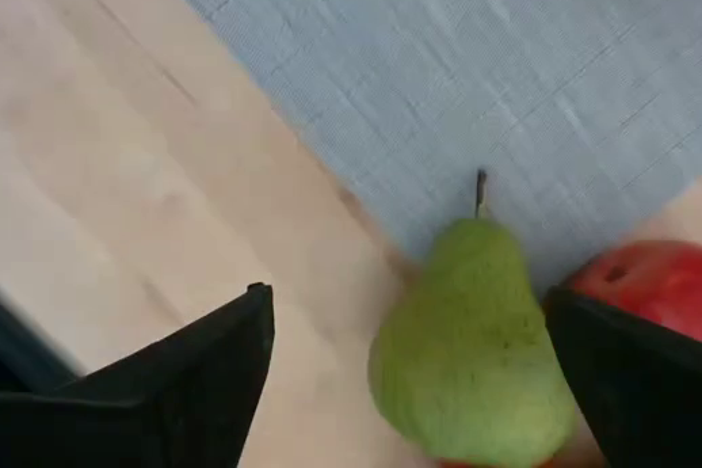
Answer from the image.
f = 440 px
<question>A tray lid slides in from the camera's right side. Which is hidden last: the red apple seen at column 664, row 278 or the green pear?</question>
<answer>The green pear.</answer>
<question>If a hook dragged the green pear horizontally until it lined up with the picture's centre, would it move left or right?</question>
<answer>Left.</answer>
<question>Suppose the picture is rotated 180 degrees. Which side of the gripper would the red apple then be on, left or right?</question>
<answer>Left.</answer>
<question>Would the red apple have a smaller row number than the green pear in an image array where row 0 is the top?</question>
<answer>Yes.</answer>
